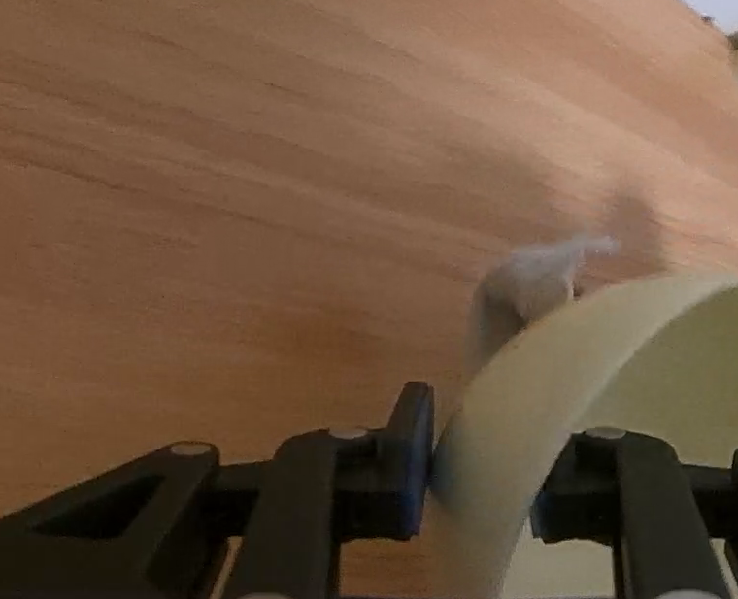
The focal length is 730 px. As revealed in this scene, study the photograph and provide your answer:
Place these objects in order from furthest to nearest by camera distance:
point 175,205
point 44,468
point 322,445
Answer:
1. point 175,205
2. point 44,468
3. point 322,445

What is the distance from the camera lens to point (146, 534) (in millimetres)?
77

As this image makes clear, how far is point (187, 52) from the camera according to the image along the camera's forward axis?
0.824 ft

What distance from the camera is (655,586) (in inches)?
2.45

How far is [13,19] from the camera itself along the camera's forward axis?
0.216 m

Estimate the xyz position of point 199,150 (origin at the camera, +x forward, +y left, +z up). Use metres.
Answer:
(0.251, 0.061, 0.051)

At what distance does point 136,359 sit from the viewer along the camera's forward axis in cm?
22.9

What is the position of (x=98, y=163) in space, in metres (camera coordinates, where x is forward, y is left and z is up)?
(0.229, 0.092, 0.043)

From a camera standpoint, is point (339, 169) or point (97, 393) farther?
point (339, 169)

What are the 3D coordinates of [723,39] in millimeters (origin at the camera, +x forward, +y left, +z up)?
(477, -266, 196)

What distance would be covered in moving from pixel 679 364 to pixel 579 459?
7.9cm

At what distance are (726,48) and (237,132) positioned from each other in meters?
0.406

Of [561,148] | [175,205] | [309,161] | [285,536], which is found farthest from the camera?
[561,148]

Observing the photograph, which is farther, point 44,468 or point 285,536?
point 44,468

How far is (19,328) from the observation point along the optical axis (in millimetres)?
210

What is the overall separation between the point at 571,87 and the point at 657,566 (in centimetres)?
34.0

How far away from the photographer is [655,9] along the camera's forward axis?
42.8cm

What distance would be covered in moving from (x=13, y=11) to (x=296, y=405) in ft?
0.561

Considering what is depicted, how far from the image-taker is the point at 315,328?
10.47 inches

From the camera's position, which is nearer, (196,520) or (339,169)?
(196,520)

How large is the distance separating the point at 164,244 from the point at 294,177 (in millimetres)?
58

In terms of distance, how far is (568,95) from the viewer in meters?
0.363
